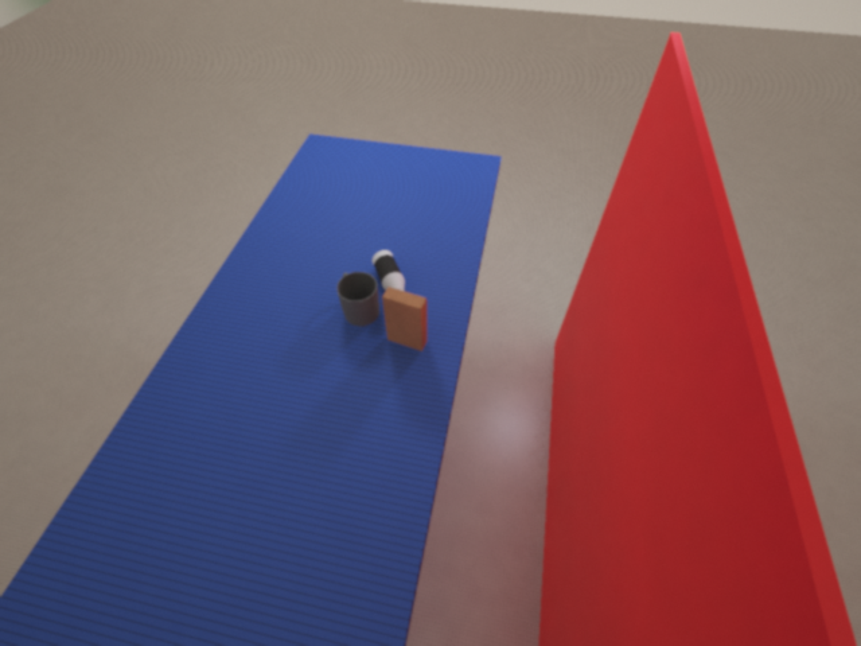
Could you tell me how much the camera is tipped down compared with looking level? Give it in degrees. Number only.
53
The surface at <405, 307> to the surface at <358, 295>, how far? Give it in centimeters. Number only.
21
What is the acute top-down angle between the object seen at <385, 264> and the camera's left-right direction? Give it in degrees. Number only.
69
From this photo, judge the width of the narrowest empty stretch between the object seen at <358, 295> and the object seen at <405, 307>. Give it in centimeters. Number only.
4
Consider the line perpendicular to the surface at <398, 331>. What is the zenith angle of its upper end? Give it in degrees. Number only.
90
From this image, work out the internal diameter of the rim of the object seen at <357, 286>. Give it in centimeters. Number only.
8
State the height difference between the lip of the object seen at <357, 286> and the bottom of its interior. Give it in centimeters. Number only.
8
